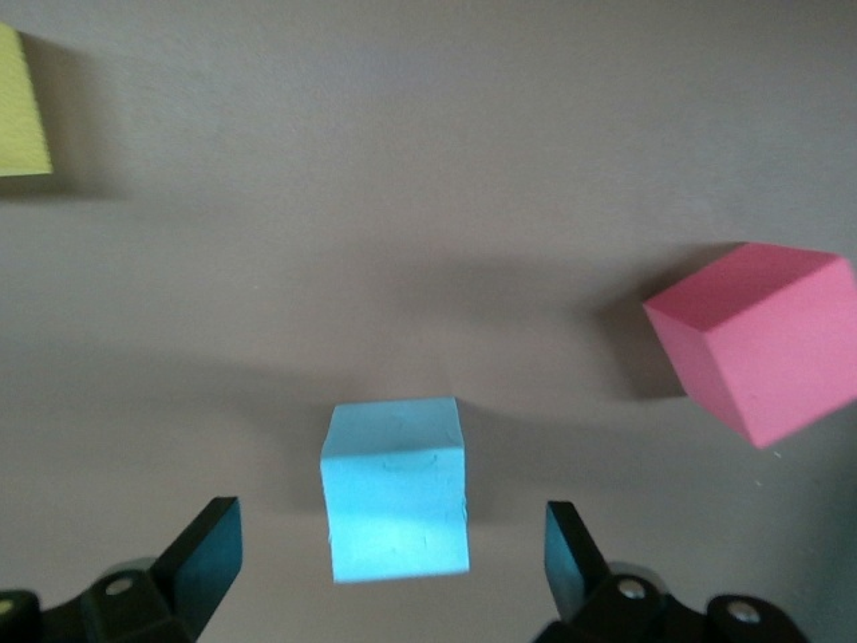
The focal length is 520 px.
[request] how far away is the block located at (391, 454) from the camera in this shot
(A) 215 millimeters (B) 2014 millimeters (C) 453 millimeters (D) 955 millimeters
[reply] A
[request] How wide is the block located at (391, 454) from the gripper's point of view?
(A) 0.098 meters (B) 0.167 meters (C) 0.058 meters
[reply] C
